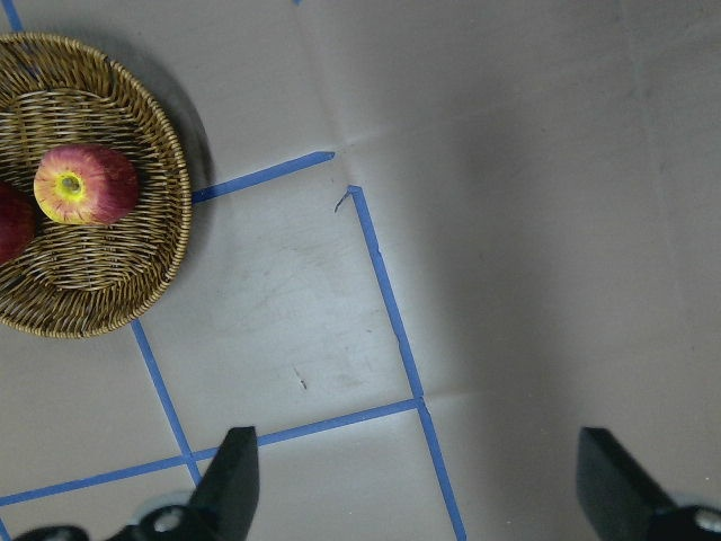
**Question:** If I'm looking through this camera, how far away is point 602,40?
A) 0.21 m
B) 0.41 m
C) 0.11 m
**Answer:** B

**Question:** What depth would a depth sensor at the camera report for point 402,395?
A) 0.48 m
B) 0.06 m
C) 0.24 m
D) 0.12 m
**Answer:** A

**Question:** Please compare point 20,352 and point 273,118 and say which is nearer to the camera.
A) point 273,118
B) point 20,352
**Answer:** A

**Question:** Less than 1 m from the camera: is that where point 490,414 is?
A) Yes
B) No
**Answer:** A

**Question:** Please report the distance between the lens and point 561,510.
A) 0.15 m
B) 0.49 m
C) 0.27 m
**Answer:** B

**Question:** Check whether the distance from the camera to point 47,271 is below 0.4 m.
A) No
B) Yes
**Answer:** A

